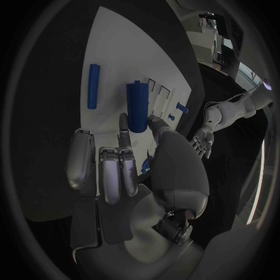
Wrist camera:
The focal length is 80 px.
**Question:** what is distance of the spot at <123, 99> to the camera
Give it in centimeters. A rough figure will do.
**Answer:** 14 centimeters

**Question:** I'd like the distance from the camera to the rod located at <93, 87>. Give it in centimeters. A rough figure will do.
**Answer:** 9 centimeters

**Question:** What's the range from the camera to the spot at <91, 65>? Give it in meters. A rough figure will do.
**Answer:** 0.07 meters

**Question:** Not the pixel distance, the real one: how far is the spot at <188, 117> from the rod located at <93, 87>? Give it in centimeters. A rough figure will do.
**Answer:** 49 centimeters

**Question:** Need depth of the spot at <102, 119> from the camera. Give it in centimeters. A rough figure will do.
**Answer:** 13 centimeters

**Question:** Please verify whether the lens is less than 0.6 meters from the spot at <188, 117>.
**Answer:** yes

